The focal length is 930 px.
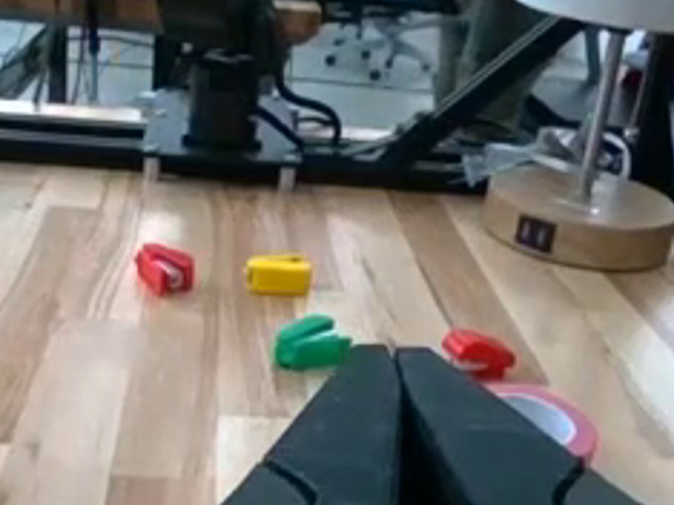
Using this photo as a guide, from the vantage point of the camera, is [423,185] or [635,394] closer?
[635,394]

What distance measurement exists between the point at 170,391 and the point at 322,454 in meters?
0.387

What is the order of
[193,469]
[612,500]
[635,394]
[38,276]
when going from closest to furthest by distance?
[612,500], [193,469], [635,394], [38,276]

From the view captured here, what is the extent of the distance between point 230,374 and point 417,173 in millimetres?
336

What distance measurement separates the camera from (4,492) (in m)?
0.367

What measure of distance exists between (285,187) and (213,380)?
11.68 inches

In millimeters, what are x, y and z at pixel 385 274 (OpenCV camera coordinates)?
(31, 14, 607)

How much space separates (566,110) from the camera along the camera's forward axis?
86.9 centimetres

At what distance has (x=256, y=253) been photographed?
2.023 ft

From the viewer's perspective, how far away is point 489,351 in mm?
500

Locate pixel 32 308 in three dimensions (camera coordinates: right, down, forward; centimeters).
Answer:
(-17.1, 3.1, 51.5)

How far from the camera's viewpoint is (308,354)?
1.603 ft

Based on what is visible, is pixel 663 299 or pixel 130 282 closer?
pixel 130 282

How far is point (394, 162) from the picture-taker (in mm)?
764

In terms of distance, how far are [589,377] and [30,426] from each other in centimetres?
29.2

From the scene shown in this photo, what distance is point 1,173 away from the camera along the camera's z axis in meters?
0.714

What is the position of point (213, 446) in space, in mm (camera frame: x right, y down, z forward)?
(-56, 87, 415)

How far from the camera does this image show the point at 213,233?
64.0 cm

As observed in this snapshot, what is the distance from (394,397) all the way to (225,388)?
1.246 ft

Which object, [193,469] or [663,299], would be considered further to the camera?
[663,299]

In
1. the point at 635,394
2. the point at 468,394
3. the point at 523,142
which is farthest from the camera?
the point at 523,142

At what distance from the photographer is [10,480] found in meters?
0.374

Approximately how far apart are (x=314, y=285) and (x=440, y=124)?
0.784ft
